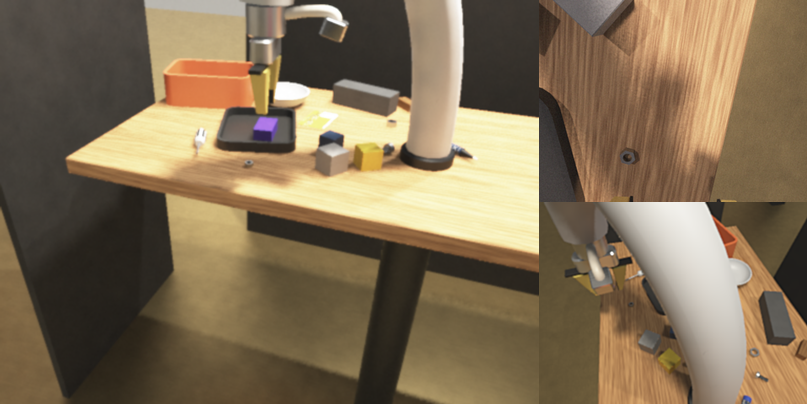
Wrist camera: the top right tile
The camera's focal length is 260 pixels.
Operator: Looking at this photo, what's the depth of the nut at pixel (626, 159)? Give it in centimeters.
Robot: ~24 cm
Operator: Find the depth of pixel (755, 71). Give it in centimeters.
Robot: ~95 cm
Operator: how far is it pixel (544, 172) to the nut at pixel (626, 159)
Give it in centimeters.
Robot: ~8 cm
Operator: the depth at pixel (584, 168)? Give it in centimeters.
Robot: ~24 cm
